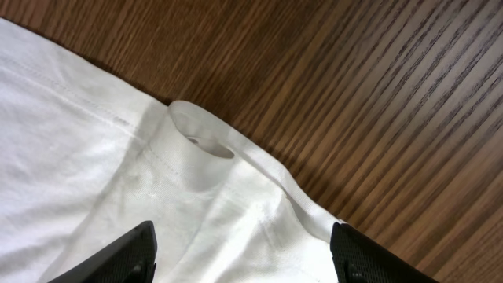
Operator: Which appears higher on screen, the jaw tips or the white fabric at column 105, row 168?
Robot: the white fabric at column 105, row 168
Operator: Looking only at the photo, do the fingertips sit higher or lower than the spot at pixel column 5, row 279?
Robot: higher
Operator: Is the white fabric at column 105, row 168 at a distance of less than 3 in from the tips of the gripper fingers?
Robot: no
